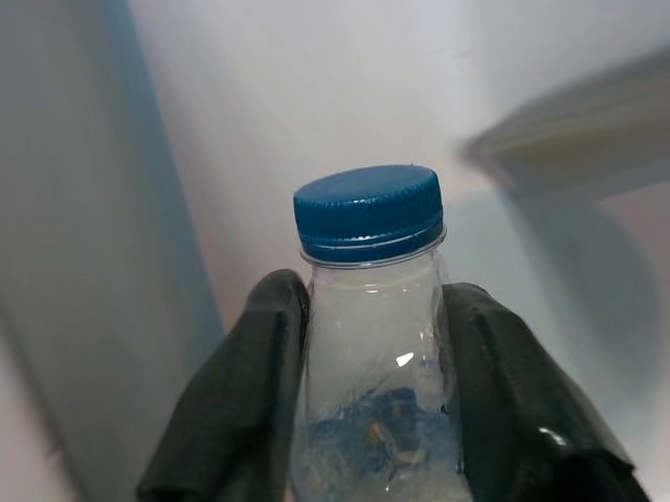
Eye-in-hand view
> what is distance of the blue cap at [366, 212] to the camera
~7.7 cm
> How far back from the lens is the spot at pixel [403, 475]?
~9.4 cm
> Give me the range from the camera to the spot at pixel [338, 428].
~9.6 cm
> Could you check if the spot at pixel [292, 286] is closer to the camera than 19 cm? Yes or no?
Yes
